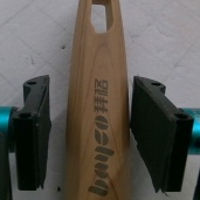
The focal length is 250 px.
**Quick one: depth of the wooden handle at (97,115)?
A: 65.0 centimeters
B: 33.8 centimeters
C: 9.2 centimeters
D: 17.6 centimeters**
C

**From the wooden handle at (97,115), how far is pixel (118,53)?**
2.4 centimeters

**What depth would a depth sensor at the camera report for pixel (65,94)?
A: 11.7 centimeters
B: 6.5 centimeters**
A

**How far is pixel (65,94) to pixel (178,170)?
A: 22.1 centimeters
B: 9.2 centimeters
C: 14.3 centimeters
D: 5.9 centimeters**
D

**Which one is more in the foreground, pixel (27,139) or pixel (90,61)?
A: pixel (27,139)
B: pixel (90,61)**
A

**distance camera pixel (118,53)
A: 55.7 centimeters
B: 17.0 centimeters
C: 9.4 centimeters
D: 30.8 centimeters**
C

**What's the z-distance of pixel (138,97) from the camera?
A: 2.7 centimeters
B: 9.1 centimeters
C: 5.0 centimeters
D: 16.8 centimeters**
B

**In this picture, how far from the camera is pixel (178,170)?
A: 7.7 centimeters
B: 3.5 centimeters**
A

